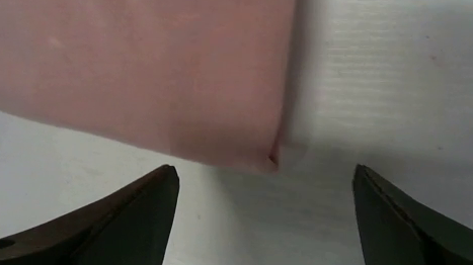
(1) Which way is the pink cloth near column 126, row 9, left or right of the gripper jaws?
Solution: Left, that's it.
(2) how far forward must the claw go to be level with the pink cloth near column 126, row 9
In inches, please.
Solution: Roughly 2.3 inches.
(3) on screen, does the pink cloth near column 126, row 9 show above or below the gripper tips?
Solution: In the shot, the pink cloth near column 126, row 9 is above the gripper tips.
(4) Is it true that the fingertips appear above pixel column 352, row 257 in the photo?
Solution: Yes.
